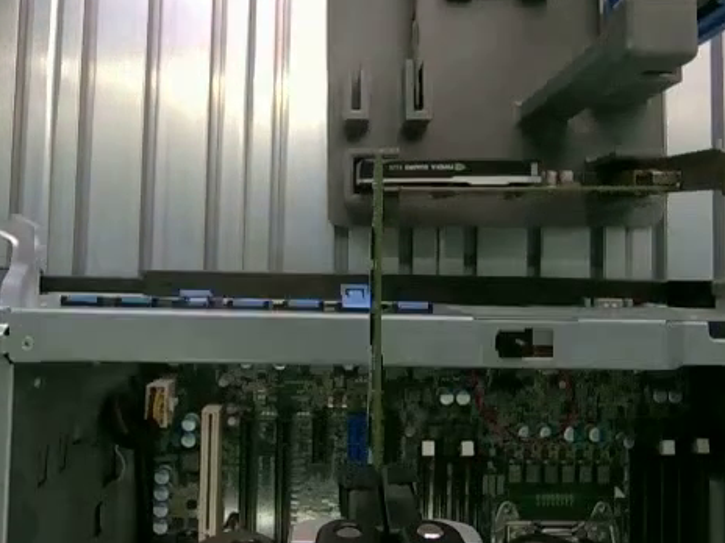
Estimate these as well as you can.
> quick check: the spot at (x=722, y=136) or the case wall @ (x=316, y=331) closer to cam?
The case wall @ (x=316, y=331).
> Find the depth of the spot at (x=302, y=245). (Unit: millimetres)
372mm.
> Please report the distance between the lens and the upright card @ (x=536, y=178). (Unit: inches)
12.0in.
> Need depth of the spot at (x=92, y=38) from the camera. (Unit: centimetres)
36.8cm.
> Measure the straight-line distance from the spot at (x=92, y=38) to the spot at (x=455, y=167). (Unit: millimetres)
241mm.
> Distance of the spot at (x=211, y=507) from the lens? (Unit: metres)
0.338m.
